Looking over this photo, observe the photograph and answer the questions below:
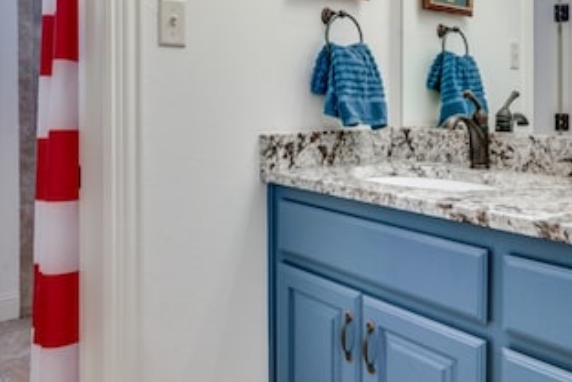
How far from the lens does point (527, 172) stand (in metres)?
1.59

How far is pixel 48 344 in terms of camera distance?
148 cm

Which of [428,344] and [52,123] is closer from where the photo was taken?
[428,344]

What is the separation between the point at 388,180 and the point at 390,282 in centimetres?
33

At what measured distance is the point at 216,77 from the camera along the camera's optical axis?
1.35m

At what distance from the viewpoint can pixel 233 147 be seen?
1.41m

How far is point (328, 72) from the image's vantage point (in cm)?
153

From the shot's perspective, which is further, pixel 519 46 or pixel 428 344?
pixel 519 46

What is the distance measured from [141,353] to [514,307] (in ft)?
2.57

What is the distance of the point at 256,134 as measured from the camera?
1458 millimetres

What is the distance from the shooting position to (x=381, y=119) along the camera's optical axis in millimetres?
1607

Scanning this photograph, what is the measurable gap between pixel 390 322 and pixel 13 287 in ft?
7.00

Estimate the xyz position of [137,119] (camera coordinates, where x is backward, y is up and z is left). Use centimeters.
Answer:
(-121, 16, 33)

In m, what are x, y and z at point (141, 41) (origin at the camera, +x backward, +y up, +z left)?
(-1.19, 0.33, 0.32)

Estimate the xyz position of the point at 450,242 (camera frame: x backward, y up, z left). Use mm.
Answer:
(-1113, -91, -308)

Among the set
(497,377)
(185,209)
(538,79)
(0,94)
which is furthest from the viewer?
(0,94)

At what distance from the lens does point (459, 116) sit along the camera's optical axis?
172 centimetres

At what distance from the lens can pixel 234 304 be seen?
1.47 metres

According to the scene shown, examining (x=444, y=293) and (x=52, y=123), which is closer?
(x=444, y=293)

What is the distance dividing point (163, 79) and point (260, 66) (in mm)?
295

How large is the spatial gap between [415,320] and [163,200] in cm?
60

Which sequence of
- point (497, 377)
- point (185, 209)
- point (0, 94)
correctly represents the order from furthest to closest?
1. point (0, 94)
2. point (185, 209)
3. point (497, 377)

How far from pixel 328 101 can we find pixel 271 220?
35 centimetres
